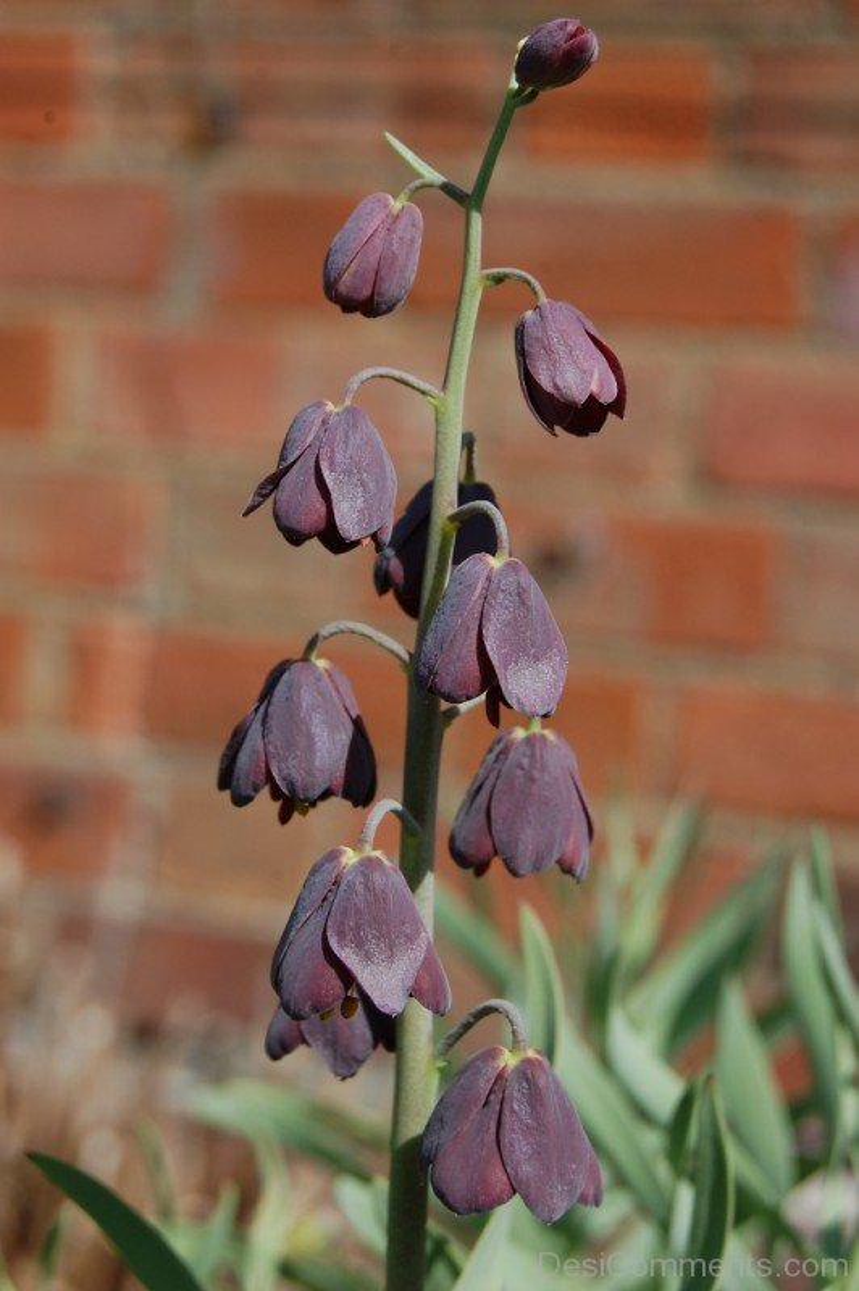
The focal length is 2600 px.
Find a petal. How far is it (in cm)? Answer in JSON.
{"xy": [541, 1140], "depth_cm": 32.3}
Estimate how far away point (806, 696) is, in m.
0.678
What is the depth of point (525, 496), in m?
0.697
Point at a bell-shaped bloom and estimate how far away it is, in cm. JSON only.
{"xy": [356, 941], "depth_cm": 31.8}
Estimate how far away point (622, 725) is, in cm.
68.8
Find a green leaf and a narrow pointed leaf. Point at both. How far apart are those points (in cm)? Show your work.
Green leaf: pixel (811, 994), depth ≈ 47.0 cm
Narrow pointed leaf: pixel (753, 1091), depth ≈ 46.3 cm
Gap across the image ≈ 2.0 cm
Depth gap = 47.0 − 46.3 = 0.7 cm
Distance = √(gap across the image² + depth gap²) = √(2.0² + 0.7²) = 2.1 cm
